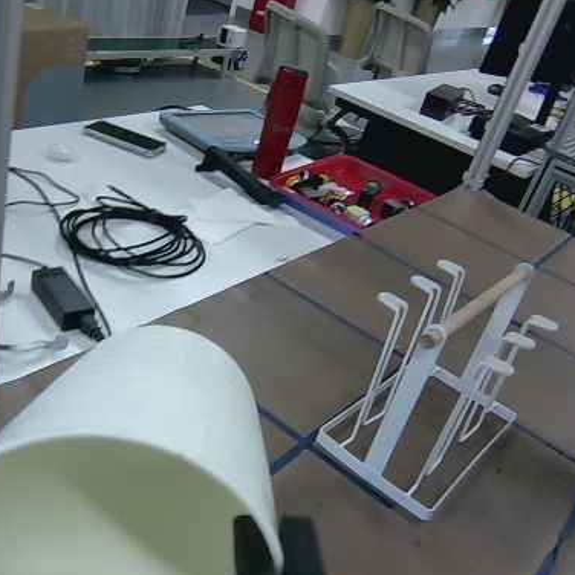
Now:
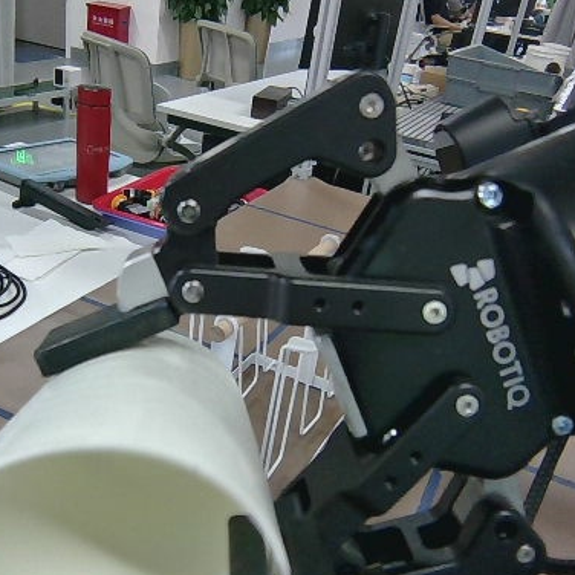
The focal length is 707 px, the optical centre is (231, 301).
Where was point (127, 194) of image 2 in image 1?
[301, 176]
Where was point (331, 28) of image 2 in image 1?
[540, 45]
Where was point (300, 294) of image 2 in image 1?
moved
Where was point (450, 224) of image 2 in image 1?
moved
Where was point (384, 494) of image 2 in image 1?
moved
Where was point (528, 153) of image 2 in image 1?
out of view
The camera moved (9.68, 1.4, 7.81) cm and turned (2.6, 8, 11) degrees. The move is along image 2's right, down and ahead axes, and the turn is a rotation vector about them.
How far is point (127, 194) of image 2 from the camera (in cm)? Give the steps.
Same point in image 1: (301, 176)
Lens distortion: small
With the camera's turn undone = (301, 176) rotated by (-2.6, -8, -11) degrees = (181, 207)
Parallax in x = 181 - 127 = 54 px
Pixels from centre = 181 - 231 = -50 px
Depth = (focal length * move right - pixels from centre * move ahead) / parallax = (707 * 9.68 - (-50) * 7.81) / 54 = (6843.76 - (-390.5)) / 54 = 7234.26 / 54 = 134.0 cm
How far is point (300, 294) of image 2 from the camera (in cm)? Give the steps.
Same point in image 1: it moved, so can't triangulate
Estimated depth ≈ 16.4 cm
